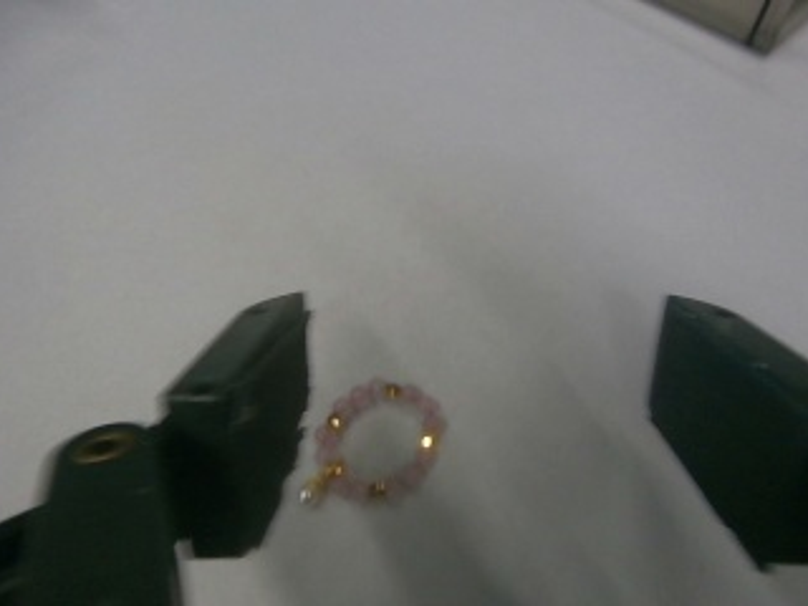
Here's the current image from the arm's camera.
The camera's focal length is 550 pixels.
Need depth of the tiny charm at (334, 481) from the camera. Report lengths in cm. A rough figure will do. 12 cm.
Quick one: is the tiny charm at (334, 481) under 4 cm wide? Yes.
